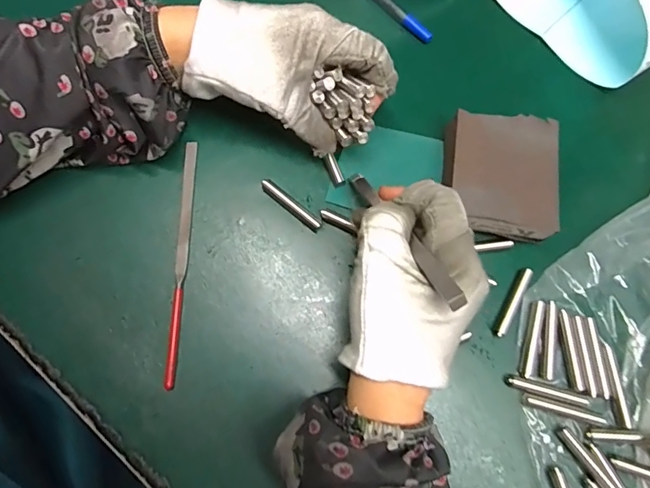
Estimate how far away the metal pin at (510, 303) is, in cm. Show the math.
Opposite edges: (528, 267), (496, 337)
Physical span ≈ 4.9 cm
Span in pixels = sqrt((528 - 496)^2 + (337 - 267)^2) = 77 px
Focal length ≈ 450 px
Depth = focal length * physical span / span in pixels = 450 * 4.9 / 77 = 28.6 cm
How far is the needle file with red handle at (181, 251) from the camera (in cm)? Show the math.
Opposite edges: (192, 142), (169, 392)
Physical span ≈ 15.7 cm
Span in pixels = sqrt((192 - 169)^2 + (392 - 142)^2) = 251 px
Depth = focal length * physical span / span in pixels = 450 * 15.7 / 251 = 28.1 cm
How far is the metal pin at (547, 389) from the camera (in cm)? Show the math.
Opposite edges: (504, 378), (590, 403)
Physical span ≈ 5.4 cm
Span in pixels = sqrt((590 - 504)^2 + (403 - 378)^2) = 90 px
Depth = focal length * physical span / span in pixels = 450 * 5.4 / 90 = 27.0 cm
